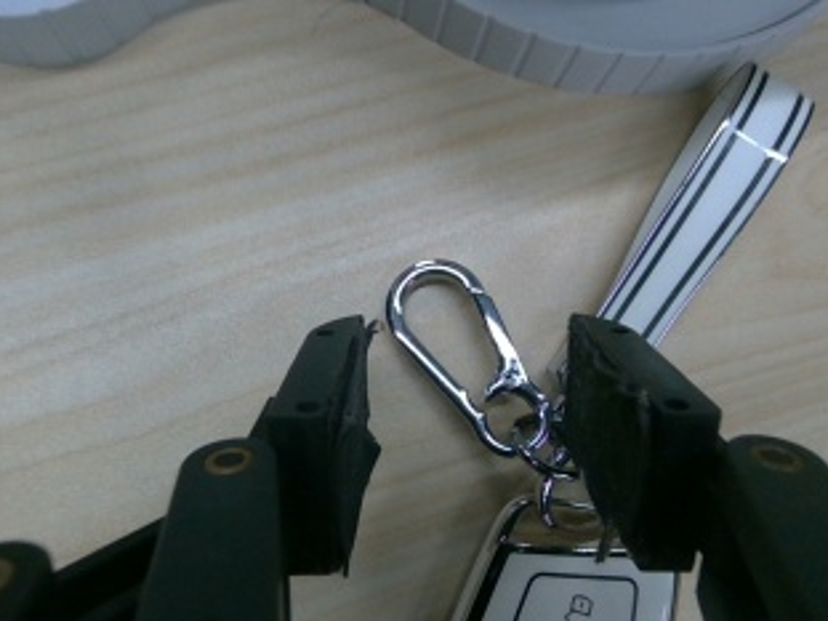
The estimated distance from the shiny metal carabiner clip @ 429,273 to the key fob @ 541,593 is 6.7 cm.
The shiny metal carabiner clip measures 1.8 cm across.
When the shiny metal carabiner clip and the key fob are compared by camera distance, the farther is the shiny metal carabiner clip.
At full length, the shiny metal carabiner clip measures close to 4.6 cm.
